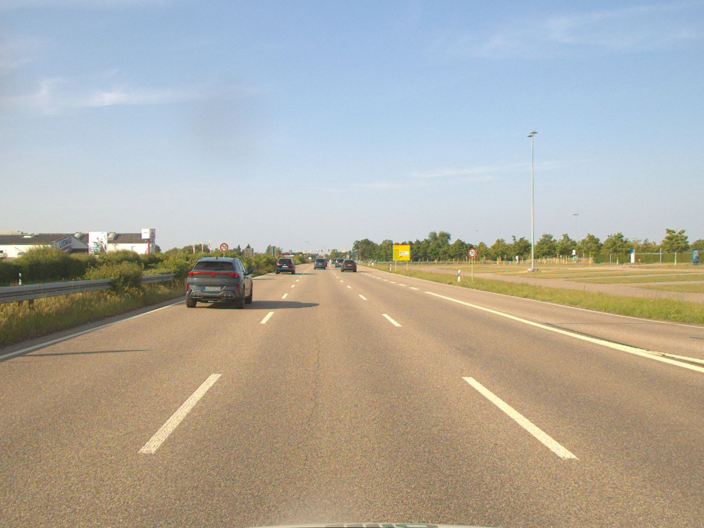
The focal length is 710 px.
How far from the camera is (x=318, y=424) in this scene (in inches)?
264

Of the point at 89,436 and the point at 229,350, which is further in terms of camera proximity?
the point at 229,350

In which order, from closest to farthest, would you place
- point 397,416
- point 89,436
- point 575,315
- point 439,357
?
point 89,436 < point 397,416 < point 439,357 < point 575,315

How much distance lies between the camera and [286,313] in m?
21.2

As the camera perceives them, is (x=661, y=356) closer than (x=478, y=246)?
Yes

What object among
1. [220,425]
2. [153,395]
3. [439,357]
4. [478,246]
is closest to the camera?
[220,425]

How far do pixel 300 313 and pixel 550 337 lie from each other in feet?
27.3

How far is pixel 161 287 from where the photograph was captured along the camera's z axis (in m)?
29.6

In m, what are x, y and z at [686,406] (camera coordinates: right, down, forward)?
(3.63, 1.47, 7.76)

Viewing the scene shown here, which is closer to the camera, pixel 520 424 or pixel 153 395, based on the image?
pixel 520 424

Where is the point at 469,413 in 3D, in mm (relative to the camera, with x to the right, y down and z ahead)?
(1207, 1467, 7333)

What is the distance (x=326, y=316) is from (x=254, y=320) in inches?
99.1

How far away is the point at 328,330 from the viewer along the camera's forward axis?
15965 millimetres

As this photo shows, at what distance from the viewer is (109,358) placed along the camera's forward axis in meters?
11.0

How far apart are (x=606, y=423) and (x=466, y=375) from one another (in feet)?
9.90

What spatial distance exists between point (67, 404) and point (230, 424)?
198 centimetres

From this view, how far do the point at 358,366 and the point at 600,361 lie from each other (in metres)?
3.90

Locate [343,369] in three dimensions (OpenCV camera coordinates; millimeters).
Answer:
(-120, 1455, 10302)

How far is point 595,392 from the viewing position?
8.56 m

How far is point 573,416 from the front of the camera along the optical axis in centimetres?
722

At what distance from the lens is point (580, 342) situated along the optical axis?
1416 cm

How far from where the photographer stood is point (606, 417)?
282 inches

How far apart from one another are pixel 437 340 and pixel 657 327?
7.16 meters
